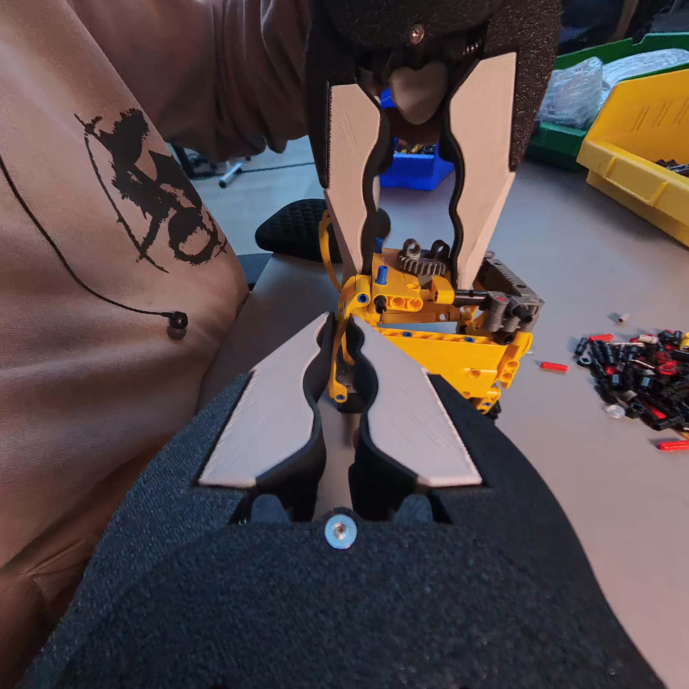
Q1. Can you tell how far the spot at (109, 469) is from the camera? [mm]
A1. That's 159 millimeters.

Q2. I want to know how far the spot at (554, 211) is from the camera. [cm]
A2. I'd say 35.7 centimeters.

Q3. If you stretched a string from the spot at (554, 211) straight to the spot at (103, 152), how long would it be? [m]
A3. They're about 0.452 meters apart.

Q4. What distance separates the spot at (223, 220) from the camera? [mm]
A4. It's 2157 millimeters away.

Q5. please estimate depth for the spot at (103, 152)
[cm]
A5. Looks like 19.2 centimeters.

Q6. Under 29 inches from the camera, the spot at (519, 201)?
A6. yes

